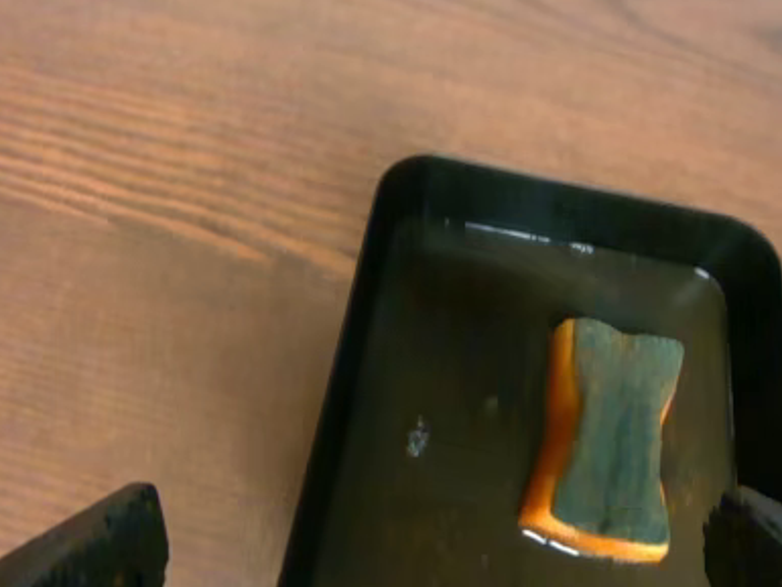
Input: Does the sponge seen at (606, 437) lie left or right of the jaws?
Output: right
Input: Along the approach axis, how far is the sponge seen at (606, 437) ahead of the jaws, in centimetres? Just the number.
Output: 13.7
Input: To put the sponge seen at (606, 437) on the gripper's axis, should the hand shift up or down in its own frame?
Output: down
